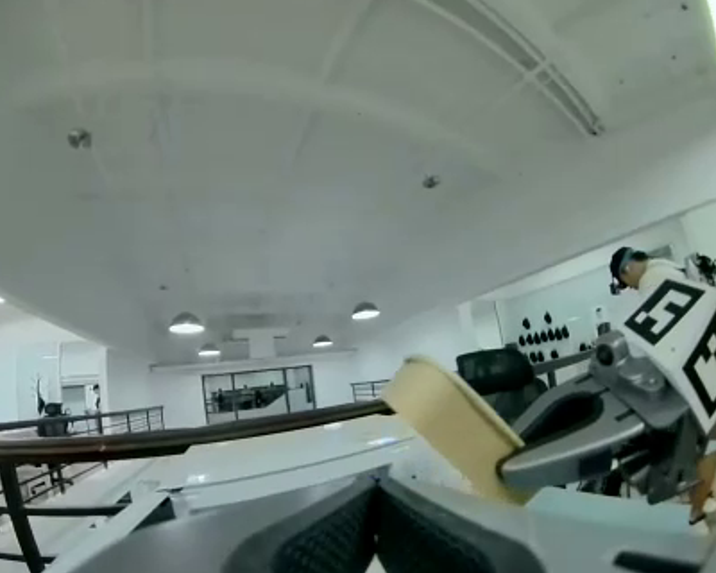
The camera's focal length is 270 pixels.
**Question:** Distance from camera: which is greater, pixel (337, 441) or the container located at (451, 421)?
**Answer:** pixel (337, 441)

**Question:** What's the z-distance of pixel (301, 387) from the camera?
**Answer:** about 5.80 metres

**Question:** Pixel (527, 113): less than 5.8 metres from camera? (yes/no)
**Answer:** yes

